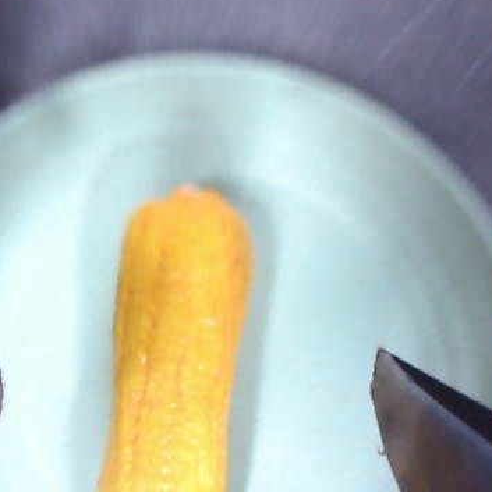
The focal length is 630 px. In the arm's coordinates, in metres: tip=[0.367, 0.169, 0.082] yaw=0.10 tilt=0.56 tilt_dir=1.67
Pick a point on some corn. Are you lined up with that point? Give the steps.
Corn: at (179, 371)
Where the gripper would land: (186, 366)
Gap right in the picture ≈ -0.001 m
Gap up in the picture ≈ -0.002 m
Picture right, in the arm's axes = (cos(yaw), sin(yaw)) = (cos(0.10), sin(0.10)) = (0.995, 0.100)
Picture up, in the arm's axes = (-sin(yaw), cos(yaw)) = (-0.100, 0.995)
Move = gap right * picture right + gap up * picture up = -0.001 * (0.995, 0.100) + (-0.002) * (-0.100, 0.995) = (-0.001, -0.002) m
New position = tip + move = (0.367, 0.169) + (-0.001, -0.002) = (0.366, 0.167) m
Distance to move = sqrt((-0.001)^2 + (-0.002)^2) = 0.002 m
Lined up (within 0.02 m)? 0.002 < 0.02, so yes
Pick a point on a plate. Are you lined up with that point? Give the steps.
Plate: at (386, 191)
Where the gripper would land: (186, 366)
Gap right in the picture ≈ 0.064 m
Gap up in the picture ≈ 0.055 m
Picture right, in the arm's axes = (cos(yaw), sin(yaw)) = (cos(0.10), sin(0.10)) = (0.995, 0.100)
Picture up, in the arm's axes = (-sin(yaw), cos(yaw)) = (-0.100, 0.995)
Move = gap right * picture right + gap up * picture up = 0.064 * (0.995, 0.100) + 0.055 * (-0.100, 0.995) = (0.058, 0.061) m
New position = tip + move = (0.367, 0.169) + (0.058, 0.061) = (0.425, 0.230) m
Distance to move = sqrt(0.058^2 + 0.061^2) = 0.084 m
Lined up (within 0.02 m)? 0.084 >= 0.02, so no
